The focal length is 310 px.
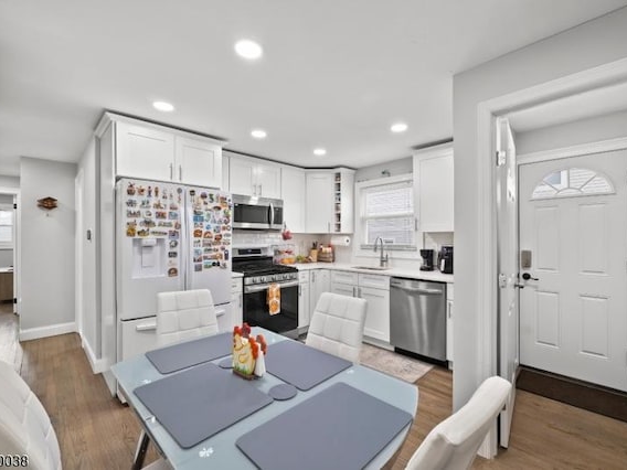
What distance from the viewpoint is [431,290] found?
3.18 metres

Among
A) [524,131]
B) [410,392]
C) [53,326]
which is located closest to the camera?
[410,392]

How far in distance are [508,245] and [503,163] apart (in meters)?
0.58

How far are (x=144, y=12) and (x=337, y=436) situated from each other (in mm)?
2019

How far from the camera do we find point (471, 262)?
191 centimetres

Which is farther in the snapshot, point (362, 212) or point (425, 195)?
point (362, 212)

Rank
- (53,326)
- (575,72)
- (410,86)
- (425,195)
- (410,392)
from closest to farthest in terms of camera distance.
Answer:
(410,392) → (575,72) → (410,86) → (425,195) → (53,326)

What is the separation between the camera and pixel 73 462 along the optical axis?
1.93 metres

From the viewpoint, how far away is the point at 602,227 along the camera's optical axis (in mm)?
2660

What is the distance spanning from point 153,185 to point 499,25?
8.85ft

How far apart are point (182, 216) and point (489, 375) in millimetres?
2709

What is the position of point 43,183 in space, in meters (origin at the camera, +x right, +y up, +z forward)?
(-3.68, 0.70, 4.34)

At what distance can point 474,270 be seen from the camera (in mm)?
1904

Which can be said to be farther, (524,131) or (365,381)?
(524,131)

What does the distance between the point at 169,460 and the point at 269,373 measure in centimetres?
59

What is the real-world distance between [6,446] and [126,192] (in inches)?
84.4

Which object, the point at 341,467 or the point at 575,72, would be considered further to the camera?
the point at 575,72

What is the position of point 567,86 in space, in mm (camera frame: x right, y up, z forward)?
(1330, 774, 1571)

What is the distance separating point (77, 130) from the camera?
318 centimetres

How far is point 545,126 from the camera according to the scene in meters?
2.92

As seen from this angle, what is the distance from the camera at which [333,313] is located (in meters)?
1.98

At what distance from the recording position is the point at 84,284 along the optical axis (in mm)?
3849

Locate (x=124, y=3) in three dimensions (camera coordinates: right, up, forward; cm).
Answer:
(-88, 108, 147)
